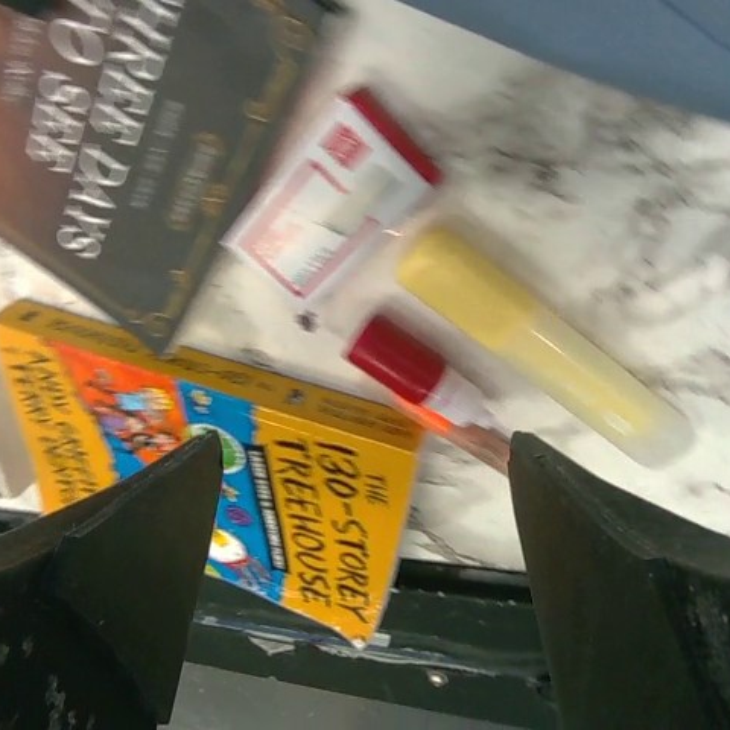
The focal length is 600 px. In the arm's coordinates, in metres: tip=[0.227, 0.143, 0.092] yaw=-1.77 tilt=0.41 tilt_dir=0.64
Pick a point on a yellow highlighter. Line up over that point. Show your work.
Yellow highlighter: at (534, 350)
Spot straight below the gripper: (438, 303)
Gap right in the image ≈ 0.036 m
Gap up in the image ≈ -0.005 m
Image right, in the arm's axes = (cos(yaw), sin(yaw)) = (cos(-1.77), sin(-1.77)) = (-0.198, -0.980)
Image up, in the arm's axes = (-sin(yaw), cos(yaw)) = (0.980, -0.198)
Move = gap right × image right + gap up × image up = 0.036 × (-0.198, -0.980) + (-0.005) × (0.980, -0.198) = (-0.012, -0.034) m
New position = tip + move = (0.227, 0.143) + (-0.012, -0.034) = (0.215, 0.109) m
Distance to move = √((-0.012)² + (-0.034)²) = 0.036 m
Lined up already (within 0.02 m)? 0.036 ≥ 0.02, so no
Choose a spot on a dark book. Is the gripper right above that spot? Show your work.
Dark book: at (123, 137)
Spot straight below the gripper: (438, 303)
Gap right in the image ≈ -0.105 m
Gap up in the image ≈ 0.054 m
Image right, in the arm's axes = (cos(yaw), sin(yaw)) = (cos(-1.77), sin(-1.77)) = (-0.198, -0.980)
Image up, in the arm's axes = (-sin(yaw), cos(yaw)) = (0.980, -0.198)
Move = gap right × image right + gap up × image up = -0.105 × (-0.198, -0.980) + 0.054 × (0.980, -0.198) = (0.074, 0.092) m
New position = tip + move = (0.227, 0.143) + (0.074, 0.092) = (0.301, 0.235) m
Distance to move = √(0.074² + 0.092²) = 0.118 m
Lined up (within 0.02 m)? 0.118 ≥ 0.02, so no
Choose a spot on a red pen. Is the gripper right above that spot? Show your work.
Red pen: at (412, 370)
Spot straight below the gripper: (438, 303)
Gap right in the image ≈ -0.004 m
Gap up in the image ≈ -0.019 m
Image right, in the arm's axes = (cos(yaw), sin(yaw)) = (cos(-1.77), sin(-1.77)) = (-0.198, -0.980)
Image up, in the arm's axes = (-sin(yaw), cos(yaw)) = (0.980, -0.198)
Move = gap right × image right + gap up × image up = -0.004 × (-0.198, -0.980) + (-0.019) × (0.980, -0.198) = (-0.018, 0.008) m
New position = tip + move = (0.227, 0.143) + (-0.018, 0.008) = (0.209, 0.151) m
Distance to move = √((-0.018)² + 0.008²) = 0.01970 m
Lined up (within 0.02 m)? 0.01970 < 0.02, so yes
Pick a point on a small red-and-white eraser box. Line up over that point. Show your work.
Small red-and-white eraser box: at (329, 190)
Spot straight below the gripper: (438, 303)
Gap right in the image ≈ -0.031 m
Gap up in the image ≈ 0.043 m
Image right, in the arm's axes = (cos(yaw), sin(yaw)) = (cos(-1.77), sin(-1.77)) = (-0.198, -0.980)
Image up, in the arm's axes = (-sin(yaw), cos(yaw)) = (0.980, -0.198)
Move = gap right × image right + gap up × image up = -0.031 × (-0.198, -0.980) + 0.043 × (0.980, -0.198) = (0.048, 0.022) m
New position = tip + move = (0.227, 0.143) + (0.048, 0.022) = (0.275, 0.165) m
Distance to move = √(0.048² + 0.022²) = 0.053 m
Lined up already (within 0.02 m)? 0.053 ≥ 0.02, so no
